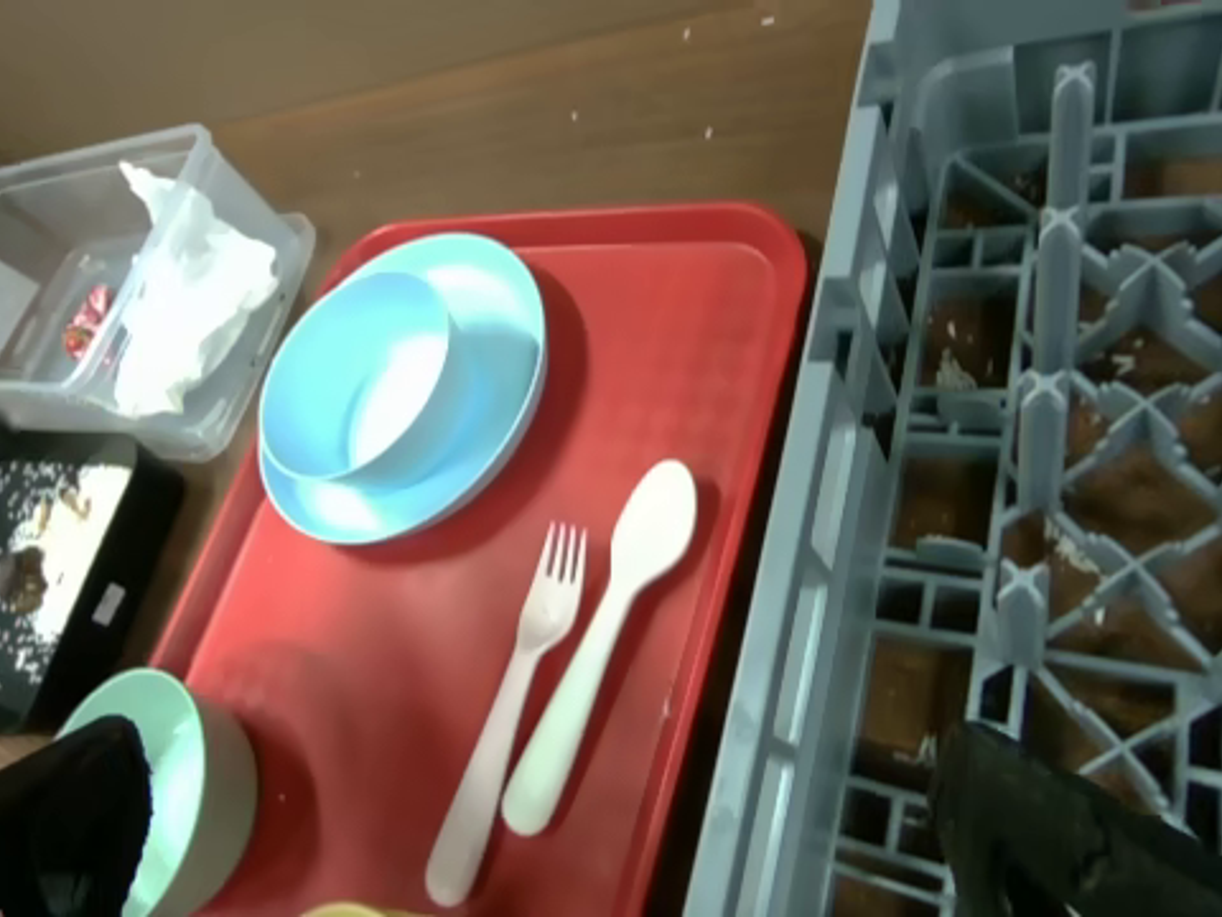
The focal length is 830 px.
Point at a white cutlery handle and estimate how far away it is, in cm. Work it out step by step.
Position in the image: (535, 788)
Opposite edges: (518, 830), (615, 589)
Apparent span = √((615 - 518)² + (830 - 589)²) = 260 px
Physical span ≈ 9.9 cm
Depth = focal length · physical span / apparent span = 830 · 9.9 / 260 = 31.6 cm
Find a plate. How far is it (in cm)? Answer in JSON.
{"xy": [342, 513], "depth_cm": 42.8}
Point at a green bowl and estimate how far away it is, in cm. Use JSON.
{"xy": [197, 747], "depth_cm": 36.2}
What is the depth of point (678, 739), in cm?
29.9
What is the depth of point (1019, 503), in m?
0.270
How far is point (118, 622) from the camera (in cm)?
48.1
